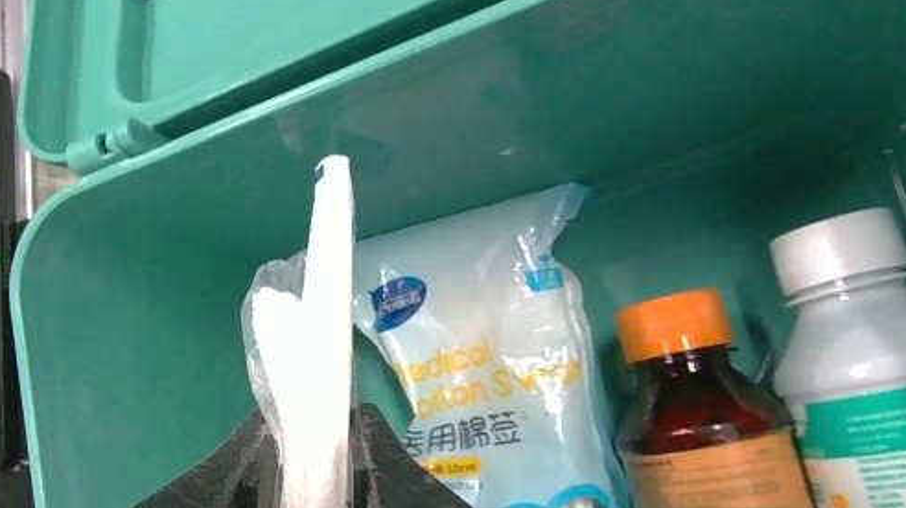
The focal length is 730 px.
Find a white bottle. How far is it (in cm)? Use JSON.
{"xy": [851, 369], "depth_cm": 17.3}
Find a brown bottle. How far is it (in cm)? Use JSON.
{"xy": [704, 442], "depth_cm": 18.2}
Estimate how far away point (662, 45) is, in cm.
15.1
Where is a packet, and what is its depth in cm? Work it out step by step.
Location: (466, 302)
Edges: (394, 371), (591, 347)
Apparent size = √((591 − 394)² + (371 − 347)²) = 198 px
True size ≈ 6.0 cm
Distance = focal length × true size ÷ apparent size = 730 × 6.0 ÷ 198 = 22.1 cm
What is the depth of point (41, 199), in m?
0.344
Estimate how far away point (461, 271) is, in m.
0.226
